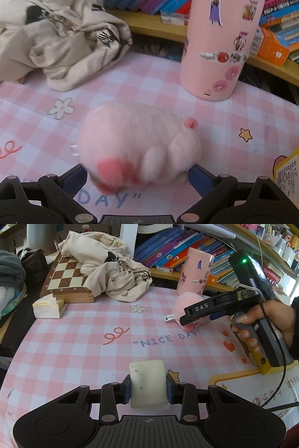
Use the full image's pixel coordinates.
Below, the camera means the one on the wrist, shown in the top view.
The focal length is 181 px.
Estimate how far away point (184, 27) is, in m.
0.276
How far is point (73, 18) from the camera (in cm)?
22.3
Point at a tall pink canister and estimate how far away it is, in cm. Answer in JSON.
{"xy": [220, 35], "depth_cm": 15.4}
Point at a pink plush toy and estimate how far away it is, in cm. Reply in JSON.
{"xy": [138, 146], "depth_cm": 11.6}
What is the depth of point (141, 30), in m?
0.281
